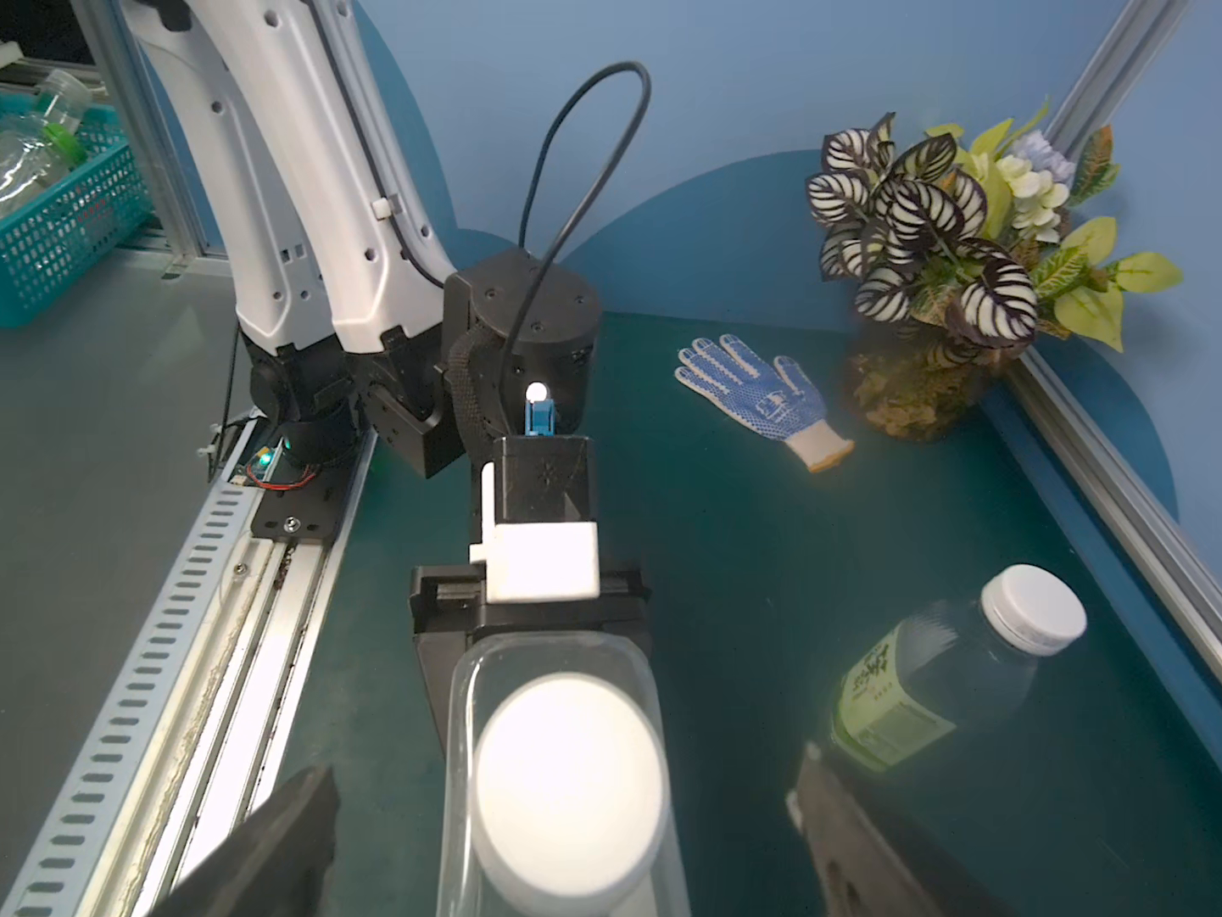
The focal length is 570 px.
[request] If you extend the line from the blue-dotted work glove through the potted plant beyond the potted plant, does it keep heading right or left horizontally?
[reply] right
[request] Which is nearer to bumping into the top border of the picture: the white bottle cap at pixel (1031, 606) or the potted plant?
[reply] the potted plant
[request] Which way should the wrist shift in the image, right or left, to go from hovering above the blue-dotted work glove to hovering above the potted plant?
[reply] right
[request] Rotate this image 180 degrees: would the potted plant then appear higher than the slim bottle at pixel (946, 676)?
[reply] no
[request] Should someone behind the camera, looking the same way, grab the slim bottle at pixel (946, 676) with their left or right hand if they want to reach across their body?
[reply] left
[request] Suppose a leash fixed at the camera lets a toy go as far as the potted plant at most. Could the toy get to the slim bottle at pixel (946, 676)?
[reply] yes
